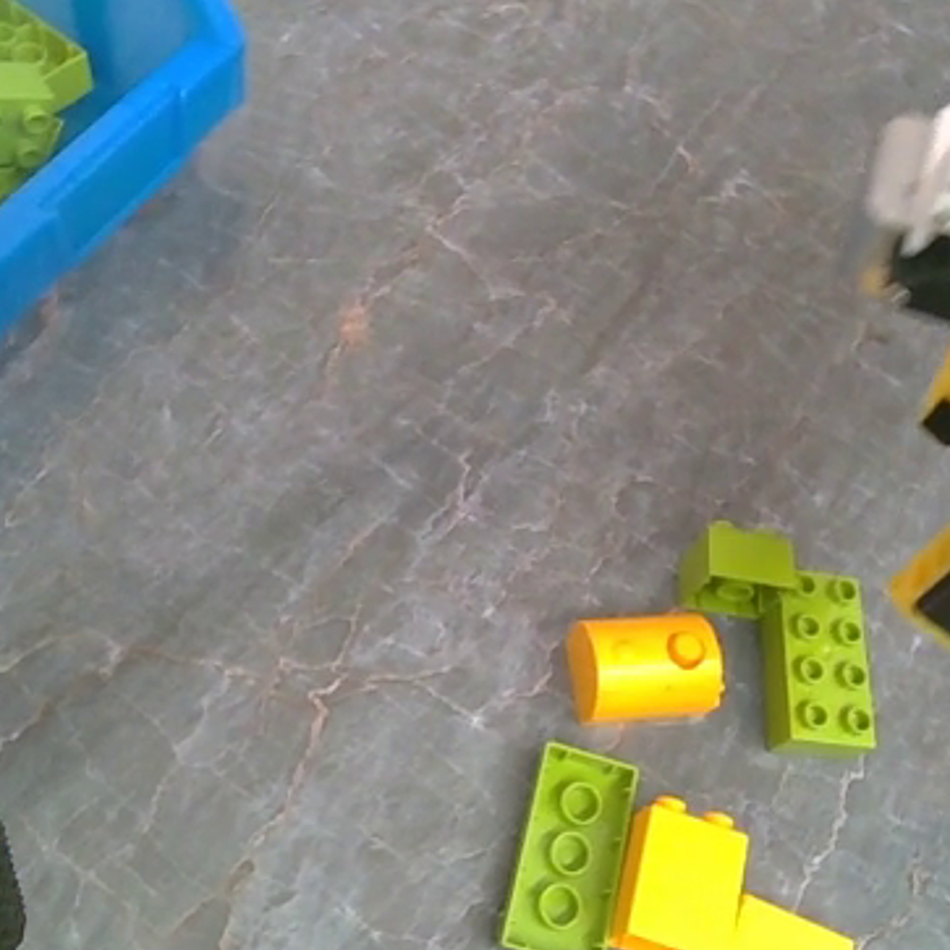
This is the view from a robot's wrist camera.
the bin at (x=74, y=202) forward offset from fingertips along the approach axis	29.0 cm
alignment offset from the gripper's centerline to the bin at (x=74, y=202)	left 15.4 cm; up 0.7 cm
